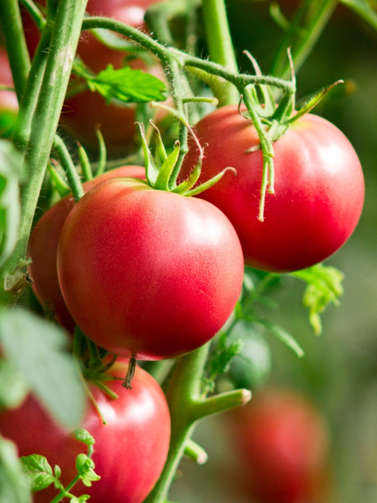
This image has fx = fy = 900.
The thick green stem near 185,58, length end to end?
Roughly 9.0 cm.
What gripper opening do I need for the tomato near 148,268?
Roughly 7.2 cm.
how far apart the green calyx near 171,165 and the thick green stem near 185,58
Roughly 4.8 cm.
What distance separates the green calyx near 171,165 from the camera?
Roughly 35.8 cm.
